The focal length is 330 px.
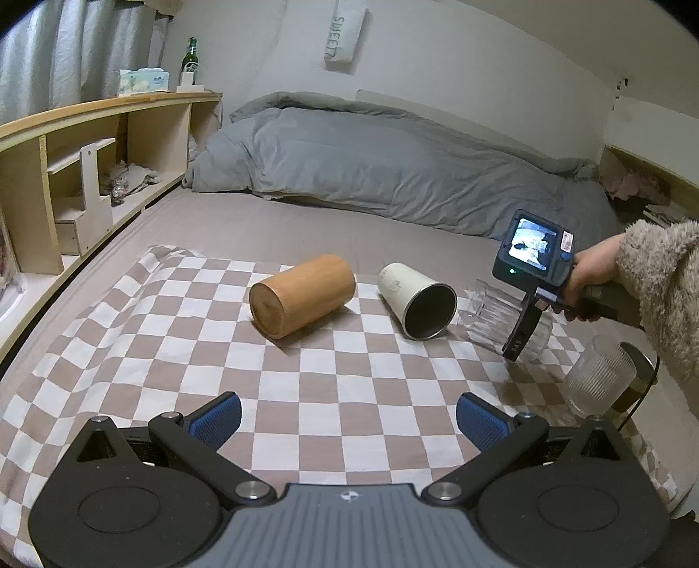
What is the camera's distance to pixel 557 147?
127.0 centimetres

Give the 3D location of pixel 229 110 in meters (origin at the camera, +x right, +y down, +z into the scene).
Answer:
(-0.506, -0.878, 1.102)

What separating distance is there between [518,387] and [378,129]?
1041mm

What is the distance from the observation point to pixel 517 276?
298mm

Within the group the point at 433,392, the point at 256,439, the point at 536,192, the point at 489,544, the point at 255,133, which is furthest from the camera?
the point at 536,192

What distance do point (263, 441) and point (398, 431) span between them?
0.130 m

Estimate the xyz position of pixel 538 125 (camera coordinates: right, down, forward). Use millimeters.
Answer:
(944, -961, 1208)

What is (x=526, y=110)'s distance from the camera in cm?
116.6

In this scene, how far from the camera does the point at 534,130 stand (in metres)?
1.223

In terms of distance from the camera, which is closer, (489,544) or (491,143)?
(489,544)

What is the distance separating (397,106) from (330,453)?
1.359 metres

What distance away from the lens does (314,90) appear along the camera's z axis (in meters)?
1.098

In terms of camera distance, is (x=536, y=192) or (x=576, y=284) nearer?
(x=576, y=284)

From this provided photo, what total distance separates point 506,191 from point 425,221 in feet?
1.369

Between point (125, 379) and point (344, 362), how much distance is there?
0.798ft

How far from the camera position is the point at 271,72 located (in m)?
1.026

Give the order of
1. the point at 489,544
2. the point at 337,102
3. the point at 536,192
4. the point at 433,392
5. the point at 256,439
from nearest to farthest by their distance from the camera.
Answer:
the point at 489,544, the point at 256,439, the point at 433,392, the point at 337,102, the point at 536,192

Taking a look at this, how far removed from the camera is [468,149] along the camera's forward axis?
114.5cm

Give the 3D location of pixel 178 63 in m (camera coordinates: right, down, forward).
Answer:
(-0.716, -1.067, 0.902)

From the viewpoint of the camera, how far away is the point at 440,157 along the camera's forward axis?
108.1cm

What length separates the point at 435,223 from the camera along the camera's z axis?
105.9cm

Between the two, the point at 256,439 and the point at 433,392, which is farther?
the point at 433,392
